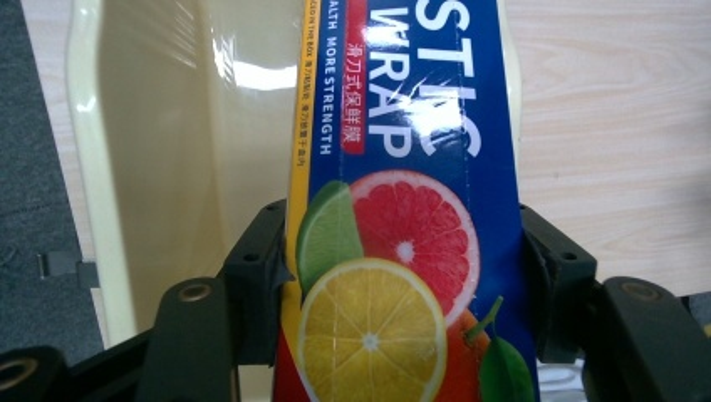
Input: camera to the spot at (101, 265) distance pls
Give it in millimeters.
Output: ~128 mm.
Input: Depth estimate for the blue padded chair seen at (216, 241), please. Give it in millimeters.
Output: Not visible.
Input: please estimate depth for the spot at (607, 248)
Give it in millimeters.
Output: ~370 mm.
